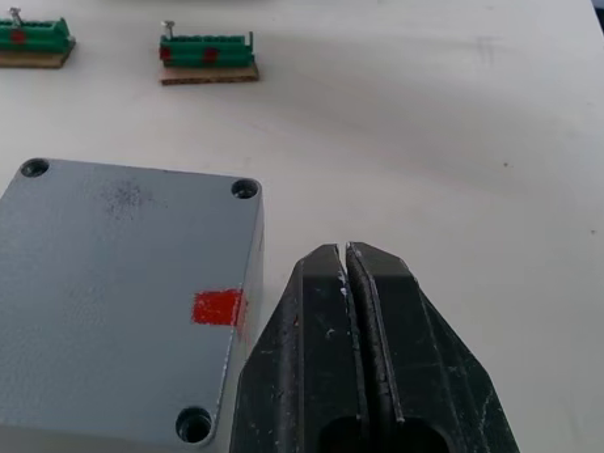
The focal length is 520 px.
In terms of distance to the camera, between the spot at pixel x=375, y=1 and the lidded grey plastic box near x=85, y=300 the larger belongs to the spot at pixel x=375, y=1.
In terms of distance to the camera, between the spot at pixel x=317, y=360 and the spot at pixel x=51, y=235 the larger belongs to the spot at pixel x=51, y=235.
In terms of distance to the camera, between the spot at pixel x=115, y=291 and the spot at pixel x=307, y=265 the larger belongs to the spot at pixel x=115, y=291.
In terms of distance to the camera, between the spot at pixel x=210, y=108 and the spot at pixel x=0, y=276 the larger belongs to the spot at pixel x=210, y=108.
The vector from the lidded grey plastic box near x=85, y=300 to the spot at pixel x=307, y=265 has a length of 6.6 cm.
